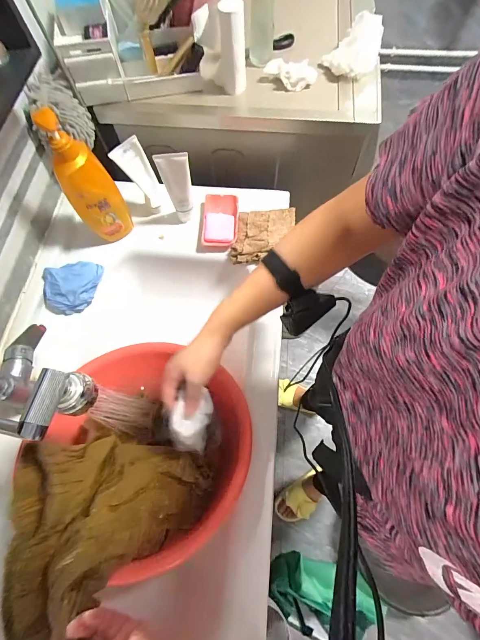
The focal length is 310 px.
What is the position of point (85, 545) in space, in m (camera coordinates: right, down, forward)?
(-0.156, 0.228, 0.315)

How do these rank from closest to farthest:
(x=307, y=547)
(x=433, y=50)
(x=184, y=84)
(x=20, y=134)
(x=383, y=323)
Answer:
1. (x=383, y=323)
2. (x=20, y=134)
3. (x=184, y=84)
4. (x=307, y=547)
5. (x=433, y=50)

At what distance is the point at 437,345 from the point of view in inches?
8.91

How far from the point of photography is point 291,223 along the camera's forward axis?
2.136ft

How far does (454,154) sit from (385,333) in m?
0.14

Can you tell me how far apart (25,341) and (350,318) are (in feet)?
4.23

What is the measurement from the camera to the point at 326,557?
3.872ft

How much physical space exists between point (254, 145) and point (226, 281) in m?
0.30

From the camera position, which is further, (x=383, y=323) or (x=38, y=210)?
(x=38, y=210)

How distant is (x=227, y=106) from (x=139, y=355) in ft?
1.73

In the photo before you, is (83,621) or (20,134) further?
(20,134)

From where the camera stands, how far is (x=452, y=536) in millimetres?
212

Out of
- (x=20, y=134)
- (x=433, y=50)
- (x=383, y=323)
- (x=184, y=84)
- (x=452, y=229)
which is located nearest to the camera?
(x=452, y=229)

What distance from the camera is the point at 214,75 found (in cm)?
68.3

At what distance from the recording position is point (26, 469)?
1.183 ft

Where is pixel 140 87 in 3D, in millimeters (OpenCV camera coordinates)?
(-196, -459, 615)

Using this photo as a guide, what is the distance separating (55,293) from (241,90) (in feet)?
1.80

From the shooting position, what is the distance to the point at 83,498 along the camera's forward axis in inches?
14.41

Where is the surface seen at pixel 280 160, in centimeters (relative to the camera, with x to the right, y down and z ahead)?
(9.3, -36.6, 71.8)

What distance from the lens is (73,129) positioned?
0.59 metres

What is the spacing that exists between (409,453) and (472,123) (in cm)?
25.1

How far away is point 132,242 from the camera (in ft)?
2.18

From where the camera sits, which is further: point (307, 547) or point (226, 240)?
point (307, 547)
